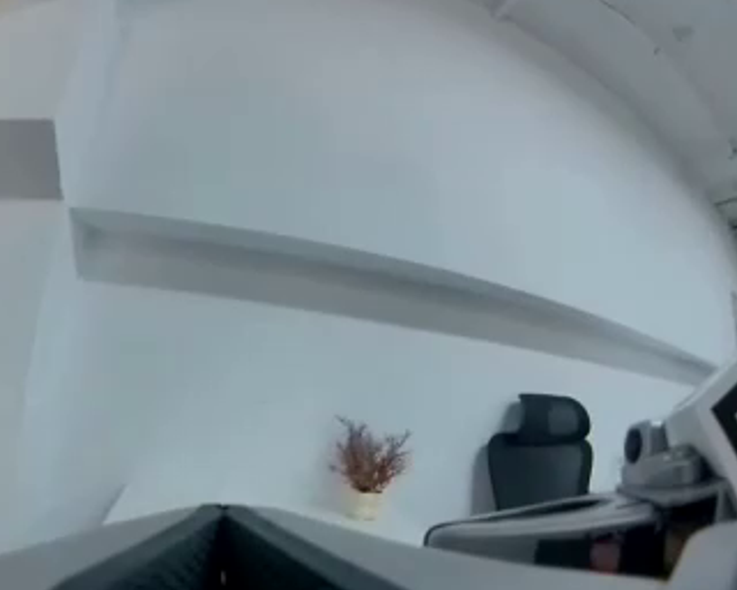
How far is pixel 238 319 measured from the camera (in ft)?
3.05

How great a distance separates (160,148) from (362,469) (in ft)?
3.39

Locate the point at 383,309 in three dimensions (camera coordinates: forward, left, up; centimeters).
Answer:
(115.3, -4.8, -4.7)

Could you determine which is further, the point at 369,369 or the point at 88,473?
the point at 369,369

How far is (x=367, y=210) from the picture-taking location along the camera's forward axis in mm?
1015

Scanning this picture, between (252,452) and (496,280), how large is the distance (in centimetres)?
92.5

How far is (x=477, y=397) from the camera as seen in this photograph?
1.26m

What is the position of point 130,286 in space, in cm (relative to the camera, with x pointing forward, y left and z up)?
(80.4, 64.4, 3.7)

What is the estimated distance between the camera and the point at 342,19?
1211mm

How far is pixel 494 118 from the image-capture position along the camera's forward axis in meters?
1.42

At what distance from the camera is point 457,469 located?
3.837 ft

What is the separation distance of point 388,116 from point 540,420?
115.5 centimetres

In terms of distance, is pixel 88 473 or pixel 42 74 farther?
pixel 88 473

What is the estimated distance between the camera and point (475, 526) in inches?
5.58

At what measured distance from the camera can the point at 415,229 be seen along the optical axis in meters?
1.08

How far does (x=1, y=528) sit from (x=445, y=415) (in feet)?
4.36

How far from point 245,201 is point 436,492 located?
3.568 feet

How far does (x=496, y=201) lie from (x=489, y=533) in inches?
50.39

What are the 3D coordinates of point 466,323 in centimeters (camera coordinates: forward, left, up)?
(130.0, -34.8, -9.8)

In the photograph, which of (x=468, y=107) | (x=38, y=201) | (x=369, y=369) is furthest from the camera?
(x=468, y=107)

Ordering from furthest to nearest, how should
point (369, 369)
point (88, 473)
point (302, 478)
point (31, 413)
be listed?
point (369, 369) > point (302, 478) > point (88, 473) > point (31, 413)

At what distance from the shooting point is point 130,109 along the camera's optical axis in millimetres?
769

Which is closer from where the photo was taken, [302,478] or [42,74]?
[42,74]
